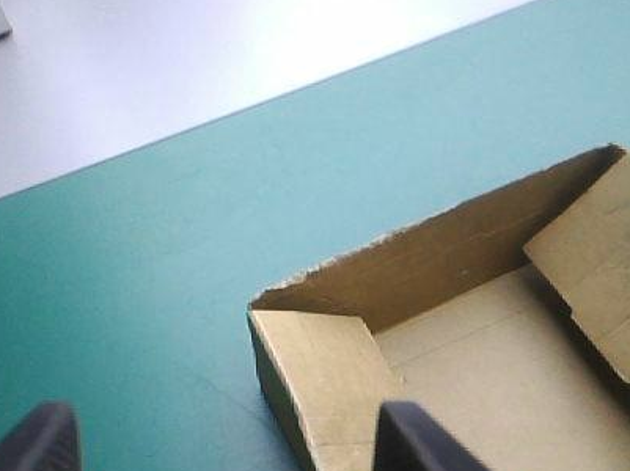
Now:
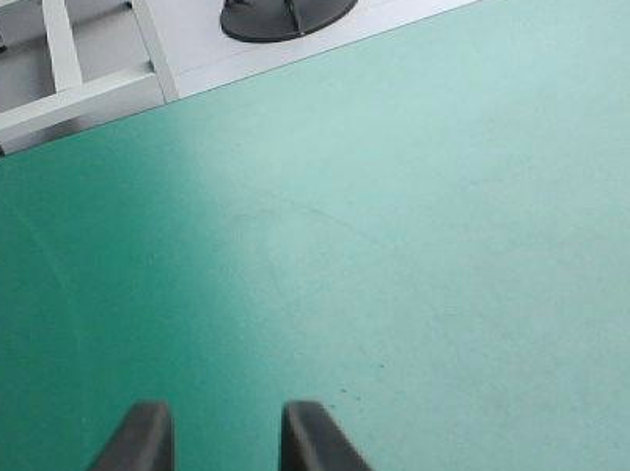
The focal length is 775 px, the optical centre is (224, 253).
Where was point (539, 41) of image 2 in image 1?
[416, 132]
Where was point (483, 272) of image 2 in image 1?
hidden
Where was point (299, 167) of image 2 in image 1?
[179, 297]
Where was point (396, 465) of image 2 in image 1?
out of view
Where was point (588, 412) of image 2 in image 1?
out of view
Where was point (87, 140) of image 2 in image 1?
out of view
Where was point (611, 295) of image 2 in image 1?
out of view
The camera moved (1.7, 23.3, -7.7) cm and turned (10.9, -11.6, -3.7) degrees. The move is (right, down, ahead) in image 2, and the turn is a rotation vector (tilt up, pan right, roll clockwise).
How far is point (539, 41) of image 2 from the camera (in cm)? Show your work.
In image 1: (416, 132)
Lens distortion: small
Without the rotation = (416, 132) rotated by (-10.9, 11.6, 3.7) degrees = (594, 296)
Shift in y = 296 - 41 = 255 px
Pixels from centre = 296 - 253 = 43 px
Depth = (focal length × move down - pixels from centre × move ahead) / shift = (775 × 23.3 - 43 × (-7.7)) / 255 = (18057.5 - (-331.1)) / 255 = 18388.6 / 255 = 72.1 cm
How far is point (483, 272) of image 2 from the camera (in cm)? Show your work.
In image 1: hidden, so can't triangulate
Estimated depth ≈ 53.6 cm
